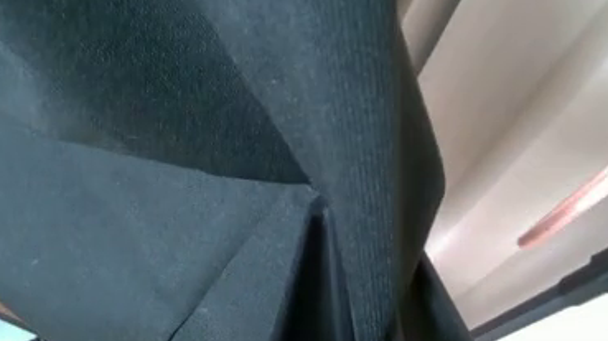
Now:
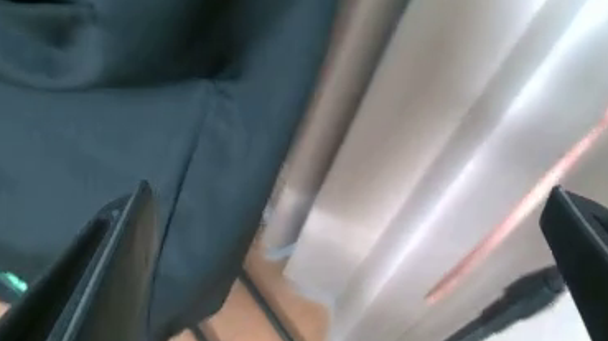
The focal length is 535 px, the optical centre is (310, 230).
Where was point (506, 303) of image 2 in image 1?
[592, 273]
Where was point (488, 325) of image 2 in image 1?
[568, 296]
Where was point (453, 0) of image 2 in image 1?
out of view
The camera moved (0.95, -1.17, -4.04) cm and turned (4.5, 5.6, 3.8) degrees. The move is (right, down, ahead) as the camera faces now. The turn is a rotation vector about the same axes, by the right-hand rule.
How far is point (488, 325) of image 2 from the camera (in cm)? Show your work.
Match in image 1: (568, 296)
Lens distortion: small
Corrected for the turn = (568, 296) rotated by (-4.5, -5.6, -3.8) degrees = (514, 320)
Disparity in x = 514 - 488 = 26 px
Pixels from centre = 514 - 310 = 204 px
Depth = (focal length * move right - pixels from centre * move ahead) / disparity = (535 * 0.95 - 204 * (-4.04)) / 26 = (508.25 - (-824.16)) / 26 = 1332.41 / 26 = 51.2 cm
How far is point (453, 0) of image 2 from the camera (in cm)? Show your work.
Match in image 1: out of view, so can't triangulate
Depth by eye ~ 65.6 cm
